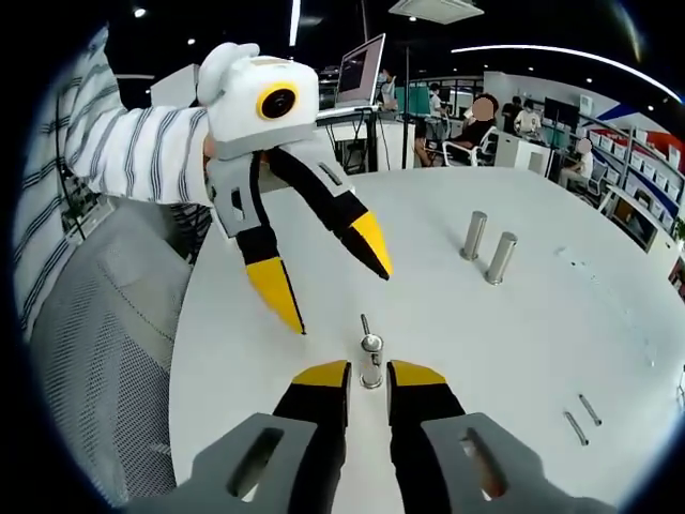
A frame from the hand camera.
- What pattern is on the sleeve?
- Dark stripes on white
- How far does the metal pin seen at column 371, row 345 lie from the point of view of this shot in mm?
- 124mm
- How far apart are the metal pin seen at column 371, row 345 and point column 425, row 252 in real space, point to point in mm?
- 201mm
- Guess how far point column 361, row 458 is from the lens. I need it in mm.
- 116mm
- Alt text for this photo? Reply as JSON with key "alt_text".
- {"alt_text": "Two yellow-tipped grippers over a white table with small metal parts in a busy office"}
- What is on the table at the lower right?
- Two thin metal rods are lying on the table there.
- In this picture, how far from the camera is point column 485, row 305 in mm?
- 218mm
